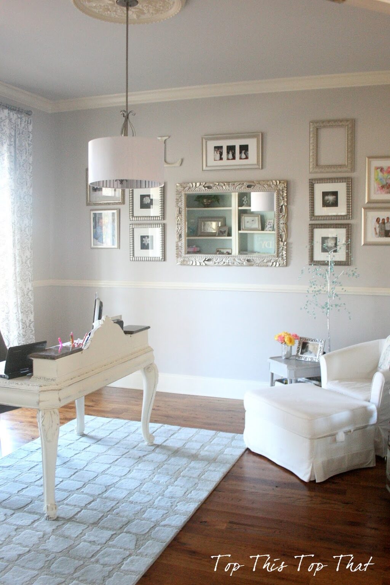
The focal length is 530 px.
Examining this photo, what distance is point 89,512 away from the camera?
9.32 ft

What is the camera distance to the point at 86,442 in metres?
3.86

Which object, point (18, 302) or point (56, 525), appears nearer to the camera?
point (56, 525)

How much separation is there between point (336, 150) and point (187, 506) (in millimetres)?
3206

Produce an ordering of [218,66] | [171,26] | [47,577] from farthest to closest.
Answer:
[218,66] > [171,26] > [47,577]

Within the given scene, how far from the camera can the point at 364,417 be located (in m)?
3.40

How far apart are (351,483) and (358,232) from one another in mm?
2212

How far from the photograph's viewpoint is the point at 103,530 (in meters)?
2.66

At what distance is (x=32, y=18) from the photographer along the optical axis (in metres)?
3.39

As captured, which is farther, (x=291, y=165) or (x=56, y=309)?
(x=56, y=309)

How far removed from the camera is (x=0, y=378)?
2.77m

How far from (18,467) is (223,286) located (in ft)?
7.95

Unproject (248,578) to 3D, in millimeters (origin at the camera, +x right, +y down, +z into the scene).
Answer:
(234, 1241, 2289)

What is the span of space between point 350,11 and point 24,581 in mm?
3558

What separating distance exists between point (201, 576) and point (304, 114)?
379 cm

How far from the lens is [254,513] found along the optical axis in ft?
9.32

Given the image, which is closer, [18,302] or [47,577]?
[47,577]

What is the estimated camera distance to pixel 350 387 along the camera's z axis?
3.72 m

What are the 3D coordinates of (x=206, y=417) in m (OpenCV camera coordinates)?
(0.10, 1.06, 4.46)

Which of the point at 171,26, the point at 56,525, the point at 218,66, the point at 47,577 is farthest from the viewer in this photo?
the point at 218,66

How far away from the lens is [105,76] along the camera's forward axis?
180 inches

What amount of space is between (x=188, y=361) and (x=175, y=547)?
272 centimetres

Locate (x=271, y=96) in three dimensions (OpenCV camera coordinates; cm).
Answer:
(69, -176, 474)
